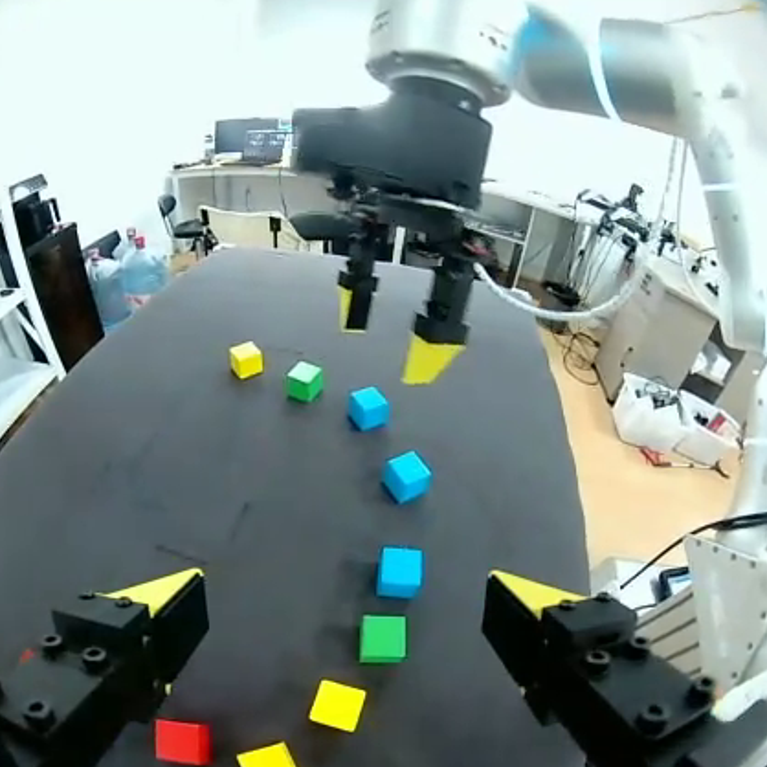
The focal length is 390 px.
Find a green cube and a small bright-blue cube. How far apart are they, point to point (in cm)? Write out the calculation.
Green cube: pixel (382, 633), depth ≈ 24.1 cm
Small bright-blue cube: pixel (406, 472), depth ≈ 33.9 cm
Offset across the image ≈ 10.8 cm
Depth offset = 33.9 - 24.1 = 9.8 cm
Total distance = √(offset across the image² + depth offset²) = √(10.8² + 9.8²) = 14.6 cm
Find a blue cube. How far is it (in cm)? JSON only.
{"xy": [402, 564], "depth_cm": 27.9}
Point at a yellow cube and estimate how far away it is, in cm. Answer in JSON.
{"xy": [336, 707], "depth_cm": 20.3}
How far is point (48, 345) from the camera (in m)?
1.334
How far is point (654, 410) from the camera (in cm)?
136.4
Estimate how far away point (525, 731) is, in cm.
20.6
